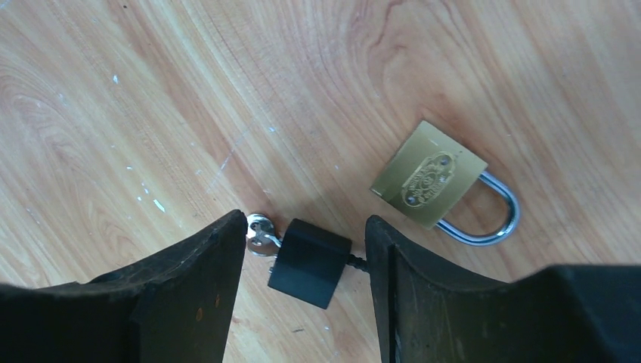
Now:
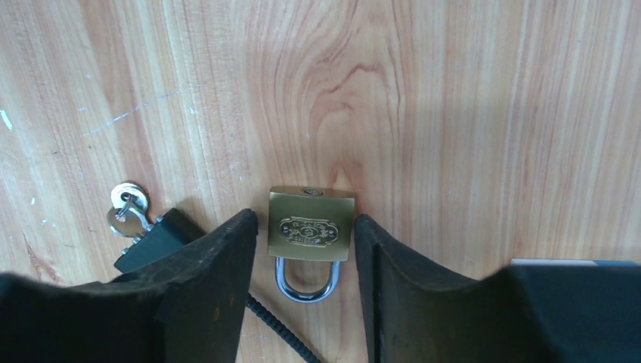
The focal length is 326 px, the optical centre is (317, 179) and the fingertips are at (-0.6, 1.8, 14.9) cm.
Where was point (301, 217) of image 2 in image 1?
[409, 176]
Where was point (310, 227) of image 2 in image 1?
[423, 175]
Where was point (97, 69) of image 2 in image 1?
[195, 135]
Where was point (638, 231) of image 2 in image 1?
out of view
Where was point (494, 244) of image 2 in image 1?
out of view
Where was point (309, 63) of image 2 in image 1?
[345, 31]
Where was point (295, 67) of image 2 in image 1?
[336, 42]
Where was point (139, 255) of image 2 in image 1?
[280, 268]
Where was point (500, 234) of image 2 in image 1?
out of view
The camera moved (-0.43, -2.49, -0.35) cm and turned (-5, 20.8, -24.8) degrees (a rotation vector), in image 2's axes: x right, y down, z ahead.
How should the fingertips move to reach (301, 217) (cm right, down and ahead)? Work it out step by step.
Same point in image 1: (409, 176)
Lens distortion: small
Corrected for the turn = (409, 176) rotated by (5, -20.8, 24.8) degrees = (291, 161)
Disparity in y = 161 - 217 = -56 px
Pixels from centre = 161 - 179 = -18 px
Depth = (focal length * move down - pixels from centre * move ahead) / disparity = (326 * (-2.49) - (-18) * (-0.35)) / (-56) = (-811.74 - 6.3) / (-56) = -818.04 / (-56) = 14.6 cm
Right of the camera = (x - centre x) * depth / focal length = (301 - 317) * 14.6 / 326 = -0.7 cm
Down from the camera = (y - centre y) * depth / focal length = (217 - 179) * 14.6 / 326 = 1.7 cm
Offset = (right, down, depth) - fingertips = (-0.7, 1.7, 14.6) - (-0.6, 1.8, 14.9) = (-0.1, -0.1, -0.3) cm
If I closed now, would that point be between the fingertips? yes
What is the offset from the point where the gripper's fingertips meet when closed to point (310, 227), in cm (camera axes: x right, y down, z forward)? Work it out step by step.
Same point in image 1: (423, 175)
Lens distortion: small
Corrected for the turn = (423, 175) rotated by (5, -20.8, 24.8) degrees = (303, 166)
Disparity in y = 166 - 227 = -61 px
Pixels from centre = 166 - 179 = -13 px
Depth = (focal length * move down - pixels from centre * move ahead) / disparity = (326 * (-2.49) - (-13) * (-0.35)) / (-61) = (-811.74 - 4.55) / (-61) = -816.29 / (-61) = 13.4 cm
Right of the camera = (x - centre x) * depth / focal length = (310 - 317) * 13.4 / 326 = -0.3 cm
Down from the camera = (y - centre y) * depth / focal length = (227 - 179) * 13.4 / 326 = 2.0 cm
Offset = (right, down, depth) - fingertips = (-0.3, 2.0, 13.4) - (-0.6, 1.8, 14.9) = (0.3, 0.2, -1.5) cm
If I closed now, would that point be between the fingertips? maybe
